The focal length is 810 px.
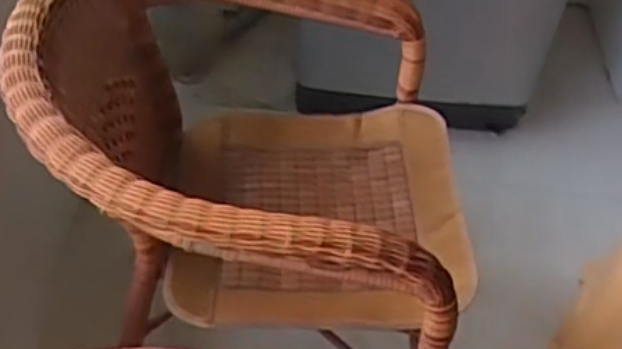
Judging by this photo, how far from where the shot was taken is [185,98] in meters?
2.216

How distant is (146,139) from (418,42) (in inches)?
18.83

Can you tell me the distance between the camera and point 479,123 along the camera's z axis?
6.696 feet

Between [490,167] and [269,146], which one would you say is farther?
[490,167]

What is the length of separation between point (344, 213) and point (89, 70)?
1.466 ft

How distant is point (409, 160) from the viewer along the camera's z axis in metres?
1.328

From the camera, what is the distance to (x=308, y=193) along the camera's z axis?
4.300 ft

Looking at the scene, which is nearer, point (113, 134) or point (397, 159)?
point (113, 134)

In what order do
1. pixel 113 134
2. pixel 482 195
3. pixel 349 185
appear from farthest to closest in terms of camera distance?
pixel 482 195, pixel 349 185, pixel 113 134

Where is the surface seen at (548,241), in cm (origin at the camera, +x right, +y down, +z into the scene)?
(58.2, 16.3, 202.1)

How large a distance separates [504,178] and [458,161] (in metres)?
0.124

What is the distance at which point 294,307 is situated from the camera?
1.125 meters

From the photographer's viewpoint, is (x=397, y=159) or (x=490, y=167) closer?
(x=397, y=159)

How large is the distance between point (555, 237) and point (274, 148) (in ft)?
3.154

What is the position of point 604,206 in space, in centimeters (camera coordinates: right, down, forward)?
(74.5, 8.0, 209.7)

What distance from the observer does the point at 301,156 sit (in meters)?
1.359

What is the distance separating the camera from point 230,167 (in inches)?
52.37

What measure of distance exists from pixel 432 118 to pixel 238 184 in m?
0.345

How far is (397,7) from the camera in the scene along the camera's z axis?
4.294ft

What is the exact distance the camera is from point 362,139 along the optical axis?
1374 millimetres

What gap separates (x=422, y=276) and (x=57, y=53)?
1.805 feet

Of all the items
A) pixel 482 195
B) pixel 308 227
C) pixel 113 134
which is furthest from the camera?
pixel 482 195

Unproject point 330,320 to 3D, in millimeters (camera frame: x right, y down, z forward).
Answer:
(26, 199, 1120)
